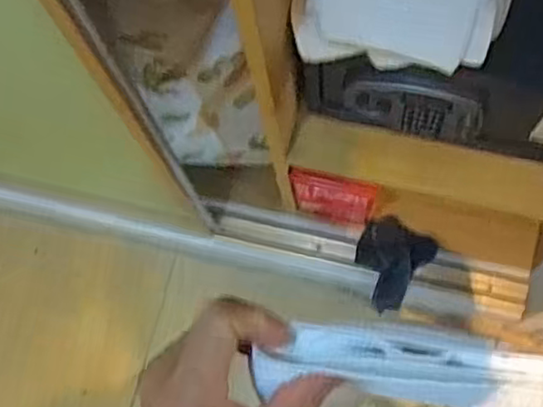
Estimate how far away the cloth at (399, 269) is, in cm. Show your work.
Opposite edges: (428, 236), (376, 312)
Physical size ≈ 17.0 cm
Size in pixels = sqrt((428 - 376)^2 + (312 - 236)^2) = 92 px
Focal length ≈ 650 px
Distance = focal length * physical size / size in pixels = 650 * 17.0 / 92 = 120.1 cm
